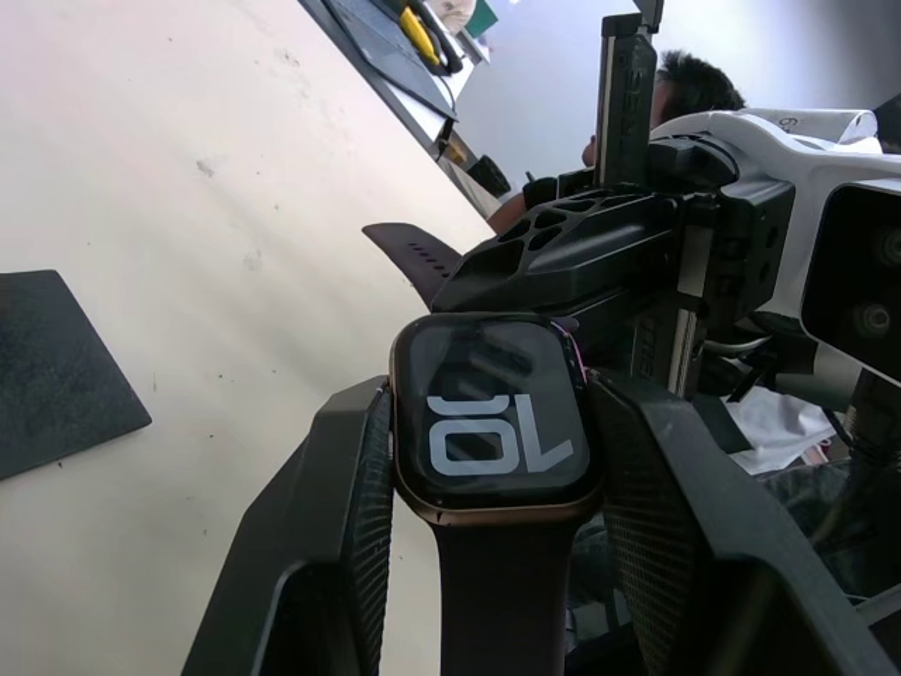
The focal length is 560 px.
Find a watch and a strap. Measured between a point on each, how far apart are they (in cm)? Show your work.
Watch: at (496, 440), depth ≈ 8.7 cm
Strap: at (504, 573), depth ≈ 8.8 cm
Difference in the image plane ≈ 2.1 cm
Depth difference = 8.8 − 8.7 = 0.1 cm
Straight-line distance = √(difference in the image plane² + depth difference²) = √(2.1² + 0.1²) = 2.1 cm
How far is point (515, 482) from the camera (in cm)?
8.3
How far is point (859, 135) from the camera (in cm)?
18.1
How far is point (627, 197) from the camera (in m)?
0.132
